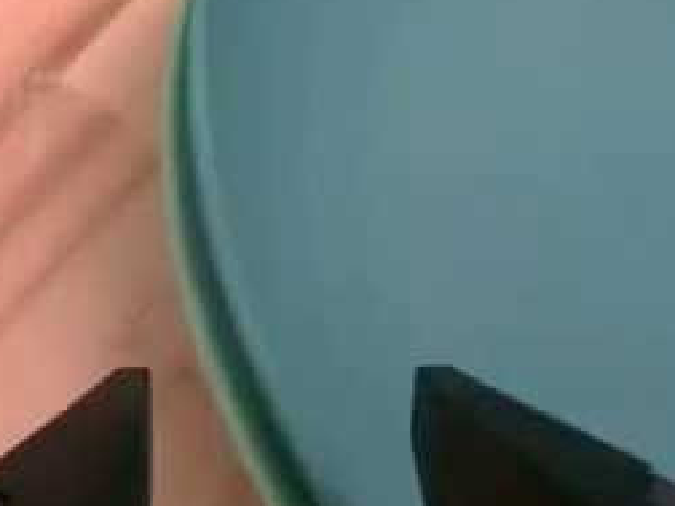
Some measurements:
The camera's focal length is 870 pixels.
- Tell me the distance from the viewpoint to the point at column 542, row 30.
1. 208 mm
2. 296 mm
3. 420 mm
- 1
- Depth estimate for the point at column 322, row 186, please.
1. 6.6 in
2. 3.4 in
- 1
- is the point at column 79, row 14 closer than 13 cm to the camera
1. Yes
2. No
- 2
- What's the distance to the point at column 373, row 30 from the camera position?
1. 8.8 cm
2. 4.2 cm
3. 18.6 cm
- 3
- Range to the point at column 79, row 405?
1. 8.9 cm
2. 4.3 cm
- 1
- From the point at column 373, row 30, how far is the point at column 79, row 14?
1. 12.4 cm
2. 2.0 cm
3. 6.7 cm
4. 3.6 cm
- 3
